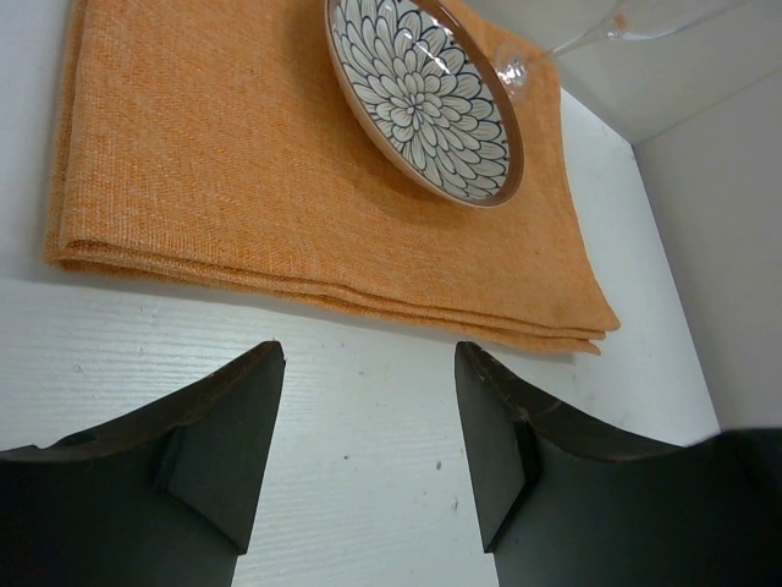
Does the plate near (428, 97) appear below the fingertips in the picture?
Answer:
No.
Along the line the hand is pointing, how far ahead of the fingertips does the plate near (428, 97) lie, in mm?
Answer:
302 mm from the fingertips.
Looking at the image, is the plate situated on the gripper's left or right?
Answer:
Right, no doubt.
